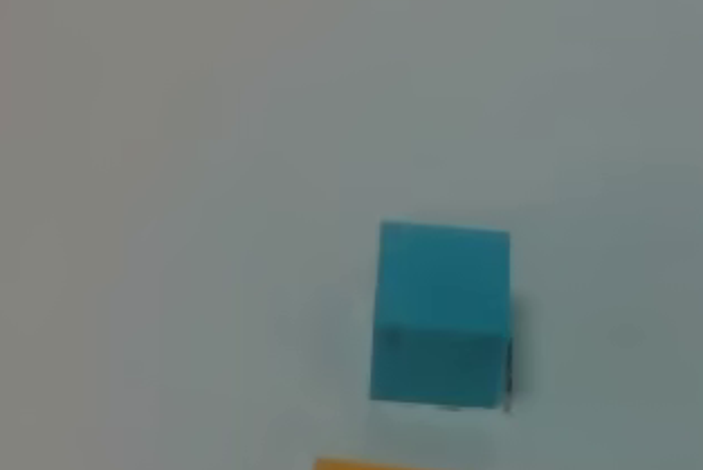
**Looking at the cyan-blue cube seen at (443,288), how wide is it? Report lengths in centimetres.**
Approx. 4.0 cm

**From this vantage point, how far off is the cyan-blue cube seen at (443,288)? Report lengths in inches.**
Approx. 15.8 in

